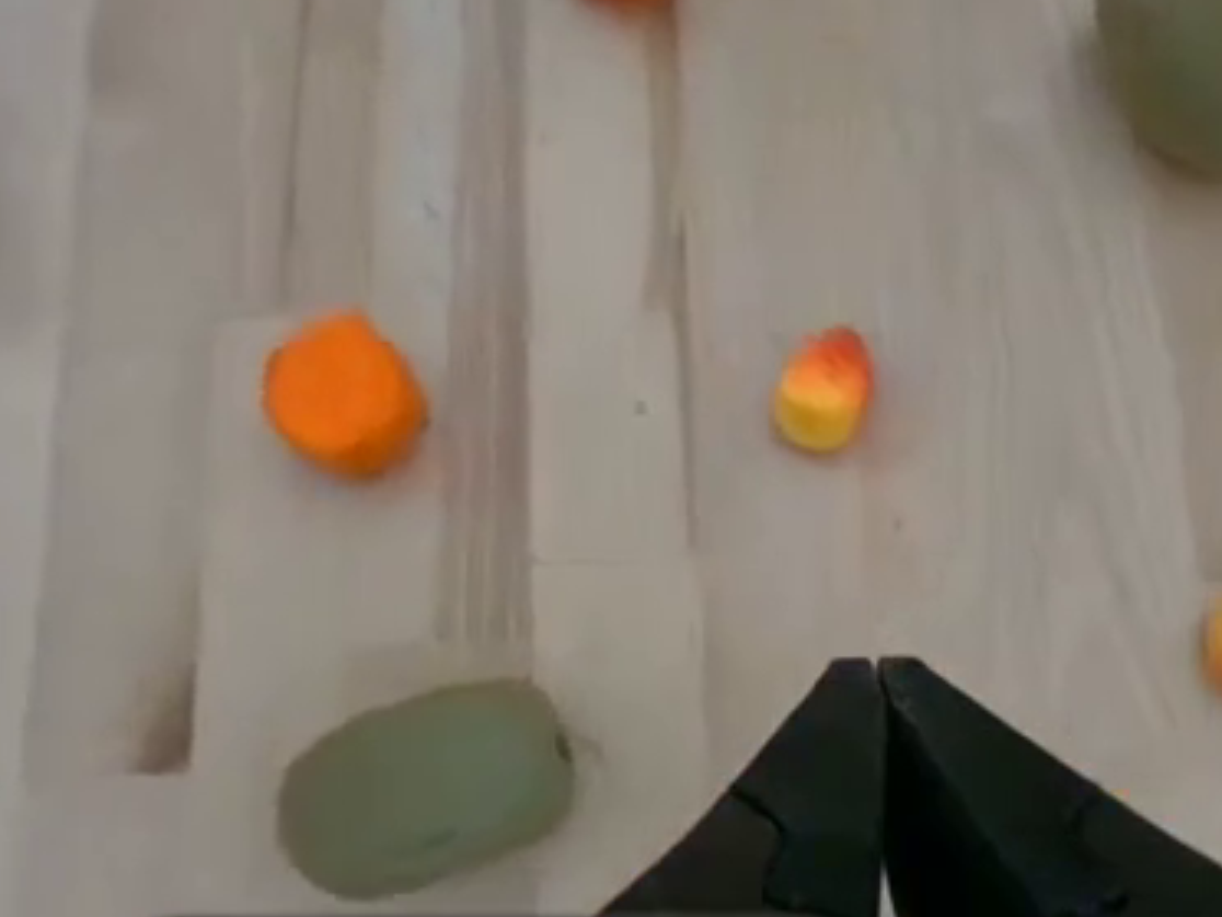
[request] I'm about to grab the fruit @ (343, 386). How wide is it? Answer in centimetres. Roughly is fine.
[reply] 4
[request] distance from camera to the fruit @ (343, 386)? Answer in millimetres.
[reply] 278
